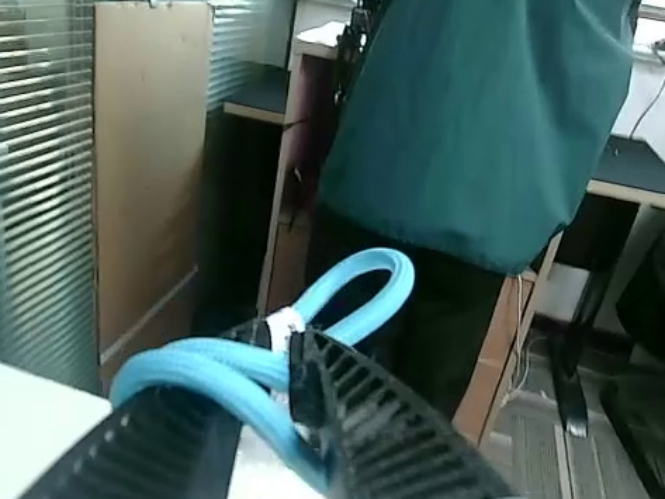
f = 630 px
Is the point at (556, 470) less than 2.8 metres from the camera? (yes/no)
yes
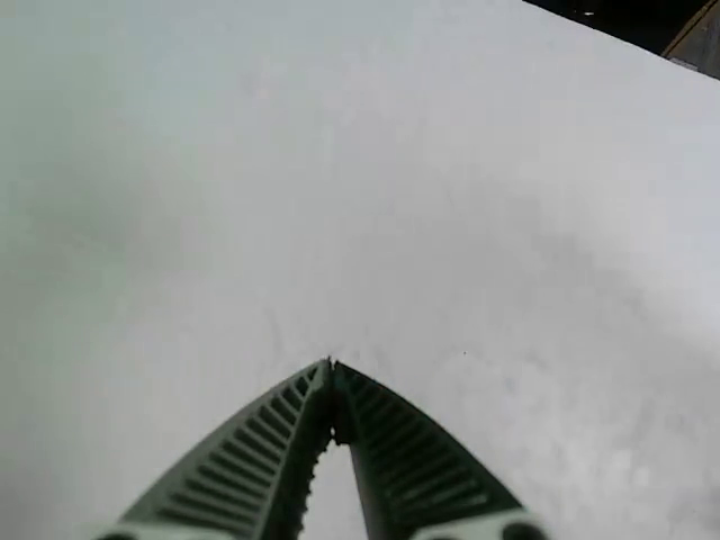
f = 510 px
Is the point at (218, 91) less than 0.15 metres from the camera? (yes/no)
no
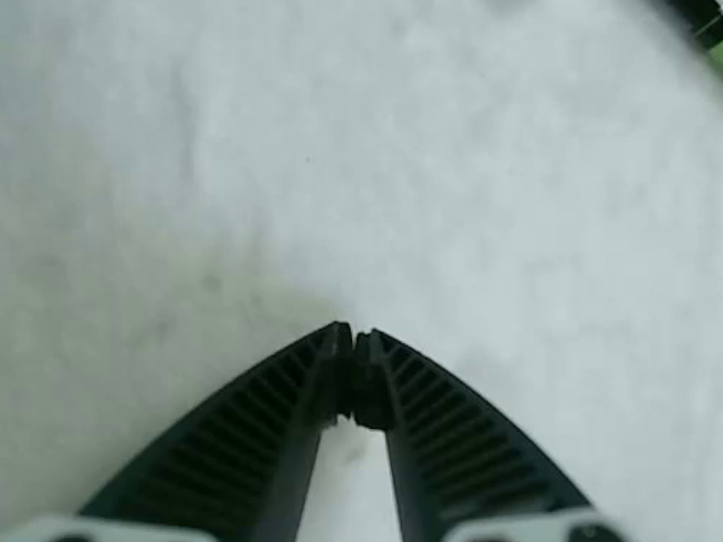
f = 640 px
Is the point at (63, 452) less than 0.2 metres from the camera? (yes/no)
yes
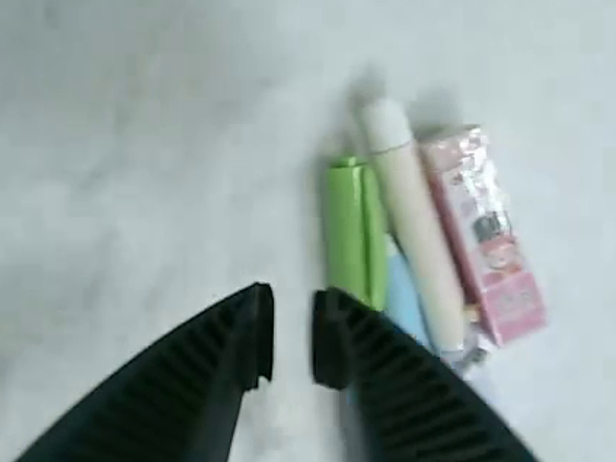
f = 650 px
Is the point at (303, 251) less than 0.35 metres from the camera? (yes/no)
yes
